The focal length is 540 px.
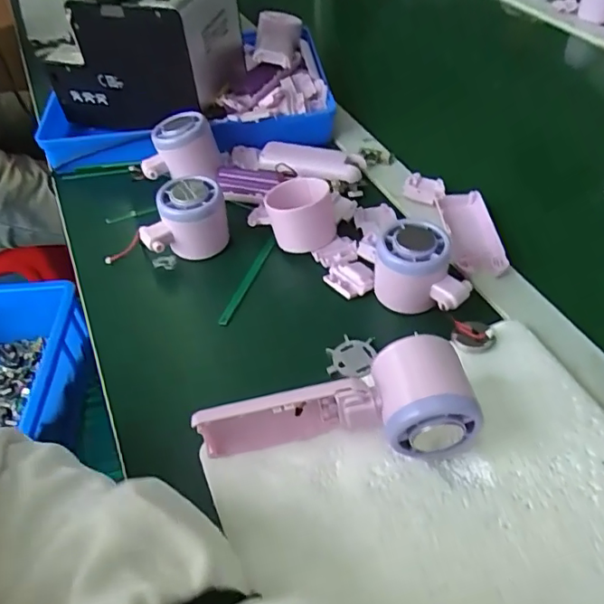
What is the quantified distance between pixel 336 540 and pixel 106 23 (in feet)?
1.71

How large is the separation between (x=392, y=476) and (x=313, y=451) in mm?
51

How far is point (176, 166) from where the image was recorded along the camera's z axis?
1.746 ft

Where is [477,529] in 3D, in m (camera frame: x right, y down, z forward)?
(0.099, 0.128, 0.302)

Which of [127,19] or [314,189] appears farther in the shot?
[127,19]

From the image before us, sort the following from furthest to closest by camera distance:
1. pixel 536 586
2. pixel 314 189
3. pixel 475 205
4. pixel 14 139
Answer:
pixel 14 139
pixel 475 205
pixel 314 189
pixel 536 586

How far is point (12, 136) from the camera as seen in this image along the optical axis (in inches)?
40.56

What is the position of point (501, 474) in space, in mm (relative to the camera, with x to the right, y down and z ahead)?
(120, 104, 323)

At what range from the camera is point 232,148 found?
0.56 meters

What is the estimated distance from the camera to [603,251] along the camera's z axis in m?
1.01

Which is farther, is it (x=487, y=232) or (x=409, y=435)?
(x=487, y=232)

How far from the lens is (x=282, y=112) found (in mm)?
564

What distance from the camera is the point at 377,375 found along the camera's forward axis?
0.33m

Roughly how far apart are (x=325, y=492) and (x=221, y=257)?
0.24m

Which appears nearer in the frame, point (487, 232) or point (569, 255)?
point (487, 232)

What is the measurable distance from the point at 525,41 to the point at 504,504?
951 millimetres

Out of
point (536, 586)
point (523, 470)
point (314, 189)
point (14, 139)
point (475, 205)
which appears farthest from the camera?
point (14, 139)

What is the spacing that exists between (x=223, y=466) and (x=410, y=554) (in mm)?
122

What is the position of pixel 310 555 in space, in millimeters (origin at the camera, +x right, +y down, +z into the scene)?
(5, 140, 295)

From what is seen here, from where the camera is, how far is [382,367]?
1.076 feet

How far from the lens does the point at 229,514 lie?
1.030 feet

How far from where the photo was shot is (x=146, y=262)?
18.80 inches

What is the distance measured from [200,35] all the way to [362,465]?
0.46 metres
